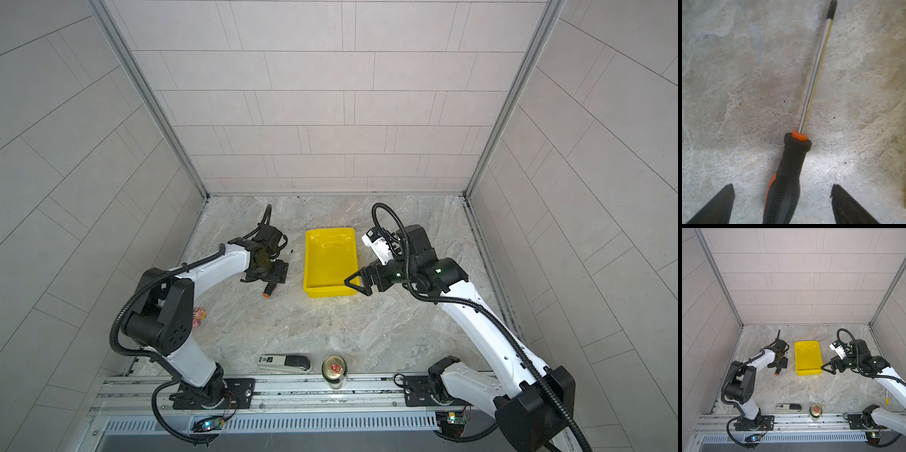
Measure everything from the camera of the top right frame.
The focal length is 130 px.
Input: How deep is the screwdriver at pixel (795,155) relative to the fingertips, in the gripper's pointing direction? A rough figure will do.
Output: Still 2 centimeters.
